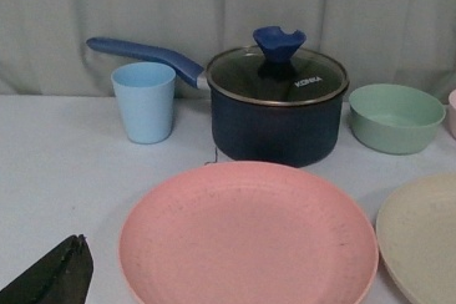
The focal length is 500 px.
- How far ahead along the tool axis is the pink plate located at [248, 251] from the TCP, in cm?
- Around 26.8 centimeters forward.
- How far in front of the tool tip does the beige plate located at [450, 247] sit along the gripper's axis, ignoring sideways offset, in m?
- 0.270 meters from the fingertips.
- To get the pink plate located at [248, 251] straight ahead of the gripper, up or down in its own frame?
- You'd move down.
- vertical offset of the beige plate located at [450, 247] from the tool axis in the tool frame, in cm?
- It's 25.2 centimeters down in the gripper's frame.
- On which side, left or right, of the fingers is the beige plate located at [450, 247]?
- From what I can see, right.
